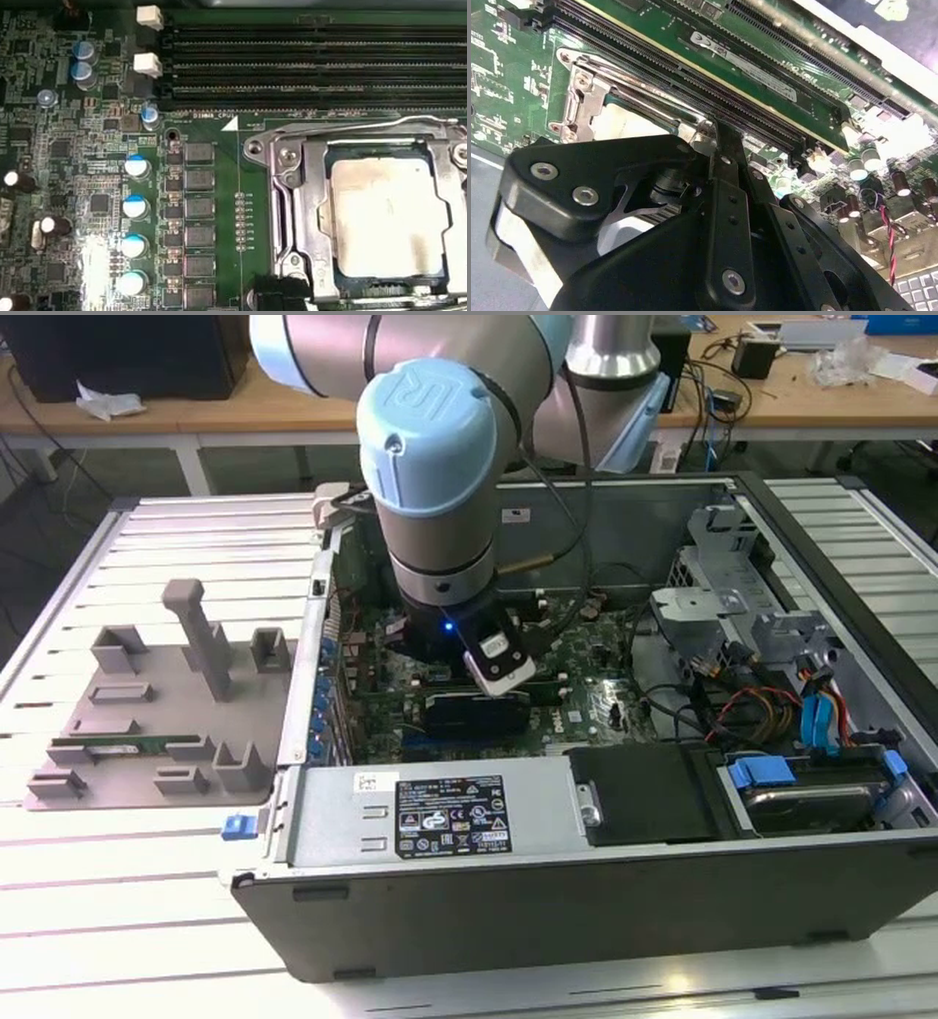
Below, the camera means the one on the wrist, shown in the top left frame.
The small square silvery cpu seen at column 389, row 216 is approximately 5 cm in width.
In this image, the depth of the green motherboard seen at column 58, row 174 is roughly 18 cm.
